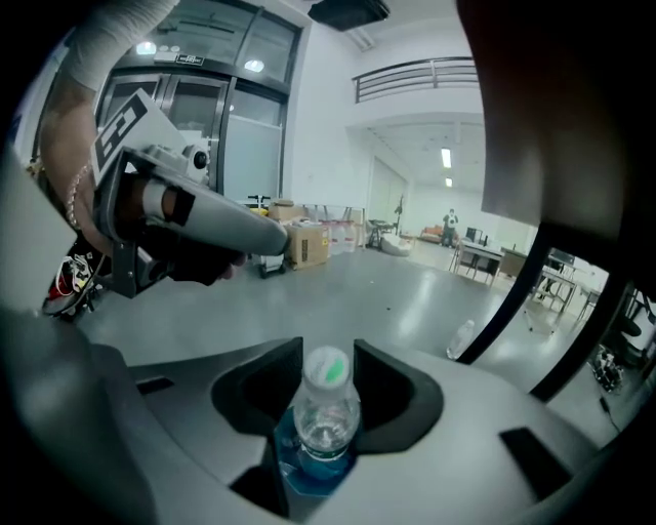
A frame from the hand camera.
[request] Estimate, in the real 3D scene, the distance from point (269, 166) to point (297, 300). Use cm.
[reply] 209.3 centimetres
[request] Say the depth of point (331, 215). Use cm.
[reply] 250.8 centimetres
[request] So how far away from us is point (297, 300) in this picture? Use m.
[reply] 1.148 metres
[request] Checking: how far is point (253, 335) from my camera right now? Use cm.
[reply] 76.9 centimetres
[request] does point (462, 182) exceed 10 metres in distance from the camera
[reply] No
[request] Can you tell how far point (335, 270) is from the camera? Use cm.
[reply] 181.8 centimetres
